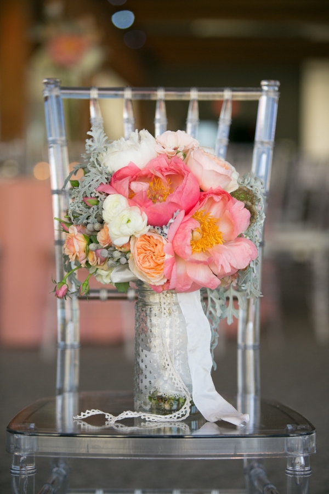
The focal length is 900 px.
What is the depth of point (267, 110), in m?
1.54
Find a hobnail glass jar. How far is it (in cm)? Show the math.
Position in the image: (153, 352)
Edges: (157, 293), (162, 414)
Span in the image = sqrt((162 - 157)^2 + (414 - 293)^2) = 121 px
True span ≈ 17.3 cm
Distance from the camera = focal length * true span / span in the image = 900 * 17.3 / 121 = 128.7 cm
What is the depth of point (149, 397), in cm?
129.2
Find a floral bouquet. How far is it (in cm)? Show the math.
Position in the image: (166, 230)
Edges: (96, 127), (245, 419)
Span in the image = sqrt((245 - 96)^2 + (419 - 127)^2) = 328 px
True span ≈ 45.2 cm
Distance from the camera = focal length * true span / span in the image = 900 * 45.2 / 328 = 124.0 cm
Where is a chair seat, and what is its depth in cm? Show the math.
Position in the image: (151, 437)
Edges: (9, 426), (313, 437)
Span in the image = sqrt((313 - 9)^2 + (437 - 426)^2) = 304 px
True span ≈ 41.1 cm
Distance from the camera = focal length * true span / span in the image = 900 * 41.1 / 304 = 121.7 cm
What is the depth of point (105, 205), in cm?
121.5
